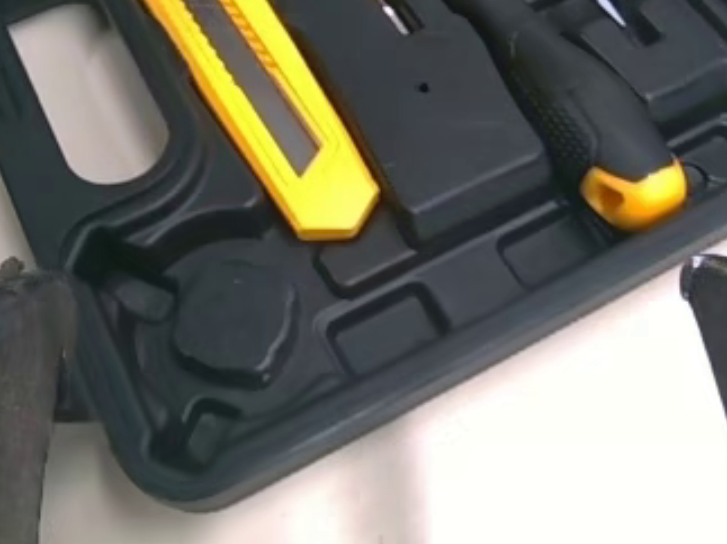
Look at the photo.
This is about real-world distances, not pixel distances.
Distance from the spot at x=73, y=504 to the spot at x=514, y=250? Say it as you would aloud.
Twelve centimetres

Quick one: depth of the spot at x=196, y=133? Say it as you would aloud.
Twenty-two centimetres

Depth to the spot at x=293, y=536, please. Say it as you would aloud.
Twenty centimetres

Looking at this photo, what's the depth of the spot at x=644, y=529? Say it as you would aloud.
Twenty centimetres

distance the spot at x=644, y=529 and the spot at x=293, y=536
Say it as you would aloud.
Eight centimetres

